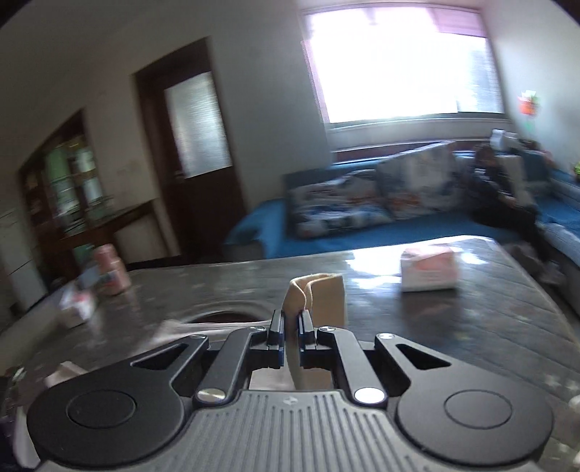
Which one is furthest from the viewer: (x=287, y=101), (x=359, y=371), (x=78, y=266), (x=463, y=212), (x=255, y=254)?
(x=78, y=266)

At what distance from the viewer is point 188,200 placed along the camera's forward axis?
249.4 centimetres

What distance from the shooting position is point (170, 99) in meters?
2.175

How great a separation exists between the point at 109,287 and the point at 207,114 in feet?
6.882

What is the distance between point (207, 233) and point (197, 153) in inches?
31.52

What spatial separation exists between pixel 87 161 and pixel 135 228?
4.135 ft

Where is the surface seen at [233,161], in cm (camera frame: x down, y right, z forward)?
(-73.3, -45.8, 207.7)

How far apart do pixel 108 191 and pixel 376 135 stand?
2804 millimetres

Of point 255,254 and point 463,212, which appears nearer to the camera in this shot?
point 255,254

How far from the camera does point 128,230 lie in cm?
232.8

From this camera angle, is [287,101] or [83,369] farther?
[287,101]

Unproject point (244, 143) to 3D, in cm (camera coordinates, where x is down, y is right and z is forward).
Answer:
(-85.8, -35.8, 200.5)

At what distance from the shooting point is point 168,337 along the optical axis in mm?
458

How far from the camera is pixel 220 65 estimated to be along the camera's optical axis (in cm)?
174.7

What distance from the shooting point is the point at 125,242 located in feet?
7.870

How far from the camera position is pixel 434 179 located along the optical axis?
5.259 ft

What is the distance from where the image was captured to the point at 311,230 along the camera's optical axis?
163.4cm

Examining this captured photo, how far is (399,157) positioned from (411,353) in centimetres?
185.5

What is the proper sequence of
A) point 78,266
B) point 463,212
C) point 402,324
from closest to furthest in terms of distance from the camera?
point 402,324 → point 463,212 → point 78,266

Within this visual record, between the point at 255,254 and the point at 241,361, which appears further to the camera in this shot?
the point at 255,254

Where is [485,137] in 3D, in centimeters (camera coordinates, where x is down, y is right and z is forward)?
(-118.2, 202.8, 204.5)

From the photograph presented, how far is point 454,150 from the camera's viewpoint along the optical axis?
1550 mm

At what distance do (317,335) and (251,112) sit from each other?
213.3cm
